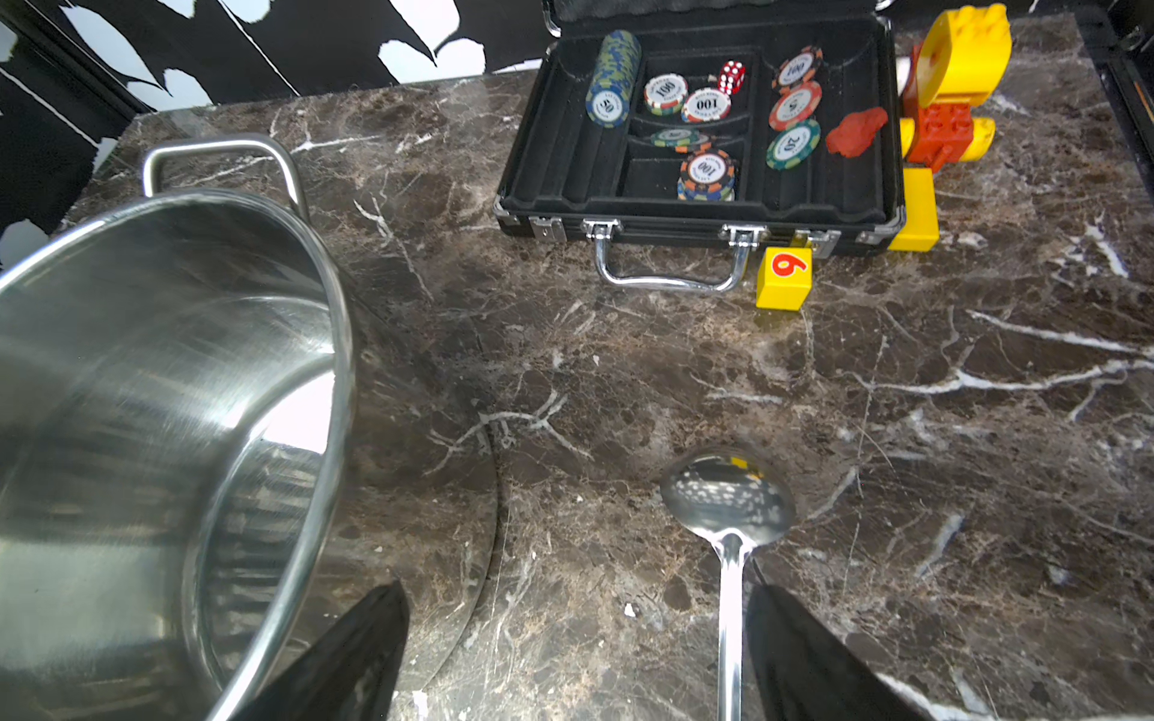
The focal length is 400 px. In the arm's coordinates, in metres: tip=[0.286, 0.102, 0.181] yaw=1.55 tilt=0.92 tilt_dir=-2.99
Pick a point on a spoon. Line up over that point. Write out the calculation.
Spoon: pixel (728, 517)
Where the gripper would land: (634, 585)
Gap right in the picture ≈ 0.053 m
Gap up in the picture ≈ 0.031 m
Picture right, in the arm's axes = (cos(yaw), sin(yaw)) = (cos(1.55), sin(1.55)) = (0.021, 1.000)
Picture up, in the arm's axes = (-sin(yaw), cos(yaw)) = (-1.000, 0.021)
Move = gap right × picture right + gap up × picture up = 0.053 × (0.021, 1.000) + 0.031 × (-1.000, 0.021) = (-0.030, 0.054) m
New position = tip + move = (0.286, 0.102) + (-0.030, 0.054) = (0.256, 0.156) m
Length of the move = √((-0.030)² + 0.054²) = 0.062 m
Lined up before the move (within 0.02 m)? 0.062 ≥ 0.02, so no
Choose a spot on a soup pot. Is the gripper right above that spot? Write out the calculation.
Soup pot: pixel (126, 375)
Where the gripper would land: (634, 585)
Gap right in the picture ≈ -0.280 m
Gap up in the picture ≈ 0.101 m
Picture right, in the arm's axes = (cos(yaw), sin(yaw)) = (cos(1.55), sin(1.55)) = (0.021, 1.000)
Picture up, in the arm's axes = (-sin(yaw), cos(yaw)) = (-1.000, 0.021)
Move = gap right × picture right + gap up × picture up = -0.280 × (0.021, 1.000) + 0.101 × (-1.000, 0.021) = (-0.107, -0.278) m
New position = tip + move = (0.286, 0.102) + (-0.107, -0.278) = (0.179, -0.176) m
Length of the move = √((-0.107)² + (-0.278)²) = 0.298 m
Lined up (within 0.02 m)? 0.298 ≥ 0.02, so no
